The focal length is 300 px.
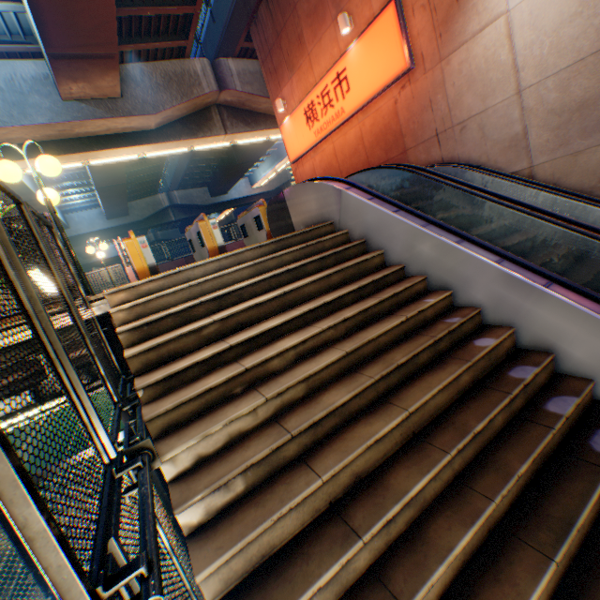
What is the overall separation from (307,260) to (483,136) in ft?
19.0

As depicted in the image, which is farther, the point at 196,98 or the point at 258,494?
the point at 196,98

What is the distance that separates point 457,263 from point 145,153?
53.3 ft

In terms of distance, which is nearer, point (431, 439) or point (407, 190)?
point (431, 439)

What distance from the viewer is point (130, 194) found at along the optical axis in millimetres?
30203

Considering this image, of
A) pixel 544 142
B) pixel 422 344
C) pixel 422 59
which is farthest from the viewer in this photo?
pixel 422 59

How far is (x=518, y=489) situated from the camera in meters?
2.53

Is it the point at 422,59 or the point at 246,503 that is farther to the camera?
the point at 422,59

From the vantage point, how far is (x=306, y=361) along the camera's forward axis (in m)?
3.40

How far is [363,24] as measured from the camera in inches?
335

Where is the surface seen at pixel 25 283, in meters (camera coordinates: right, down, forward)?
(-1.91, -0.11, 2.09)

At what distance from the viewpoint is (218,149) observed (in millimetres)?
25625

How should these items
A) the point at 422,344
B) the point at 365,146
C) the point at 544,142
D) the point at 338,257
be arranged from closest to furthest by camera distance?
the point at 422,344, the point at 338,257, the point at 544,142, the point at 365,146

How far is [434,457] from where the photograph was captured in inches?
100

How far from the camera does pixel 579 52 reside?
536cm

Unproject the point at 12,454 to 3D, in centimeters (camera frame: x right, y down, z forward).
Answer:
(-104, 56, 108)

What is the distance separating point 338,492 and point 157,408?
5.83ft

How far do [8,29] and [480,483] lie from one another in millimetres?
16942

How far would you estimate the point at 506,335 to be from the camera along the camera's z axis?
11.8 feet

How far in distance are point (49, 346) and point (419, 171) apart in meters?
6.84

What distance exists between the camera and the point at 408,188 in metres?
6.42

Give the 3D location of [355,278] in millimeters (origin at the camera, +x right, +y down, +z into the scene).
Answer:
(885, -335, 4758)

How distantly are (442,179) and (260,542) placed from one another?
21.4ft
